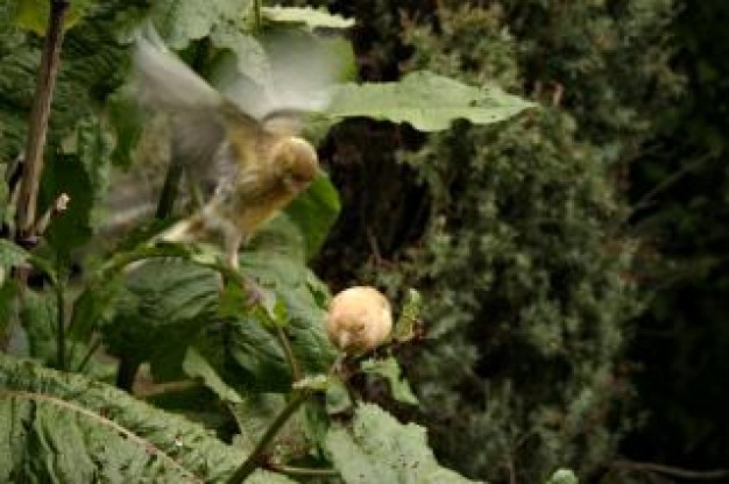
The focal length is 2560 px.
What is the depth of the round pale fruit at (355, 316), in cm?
145.5
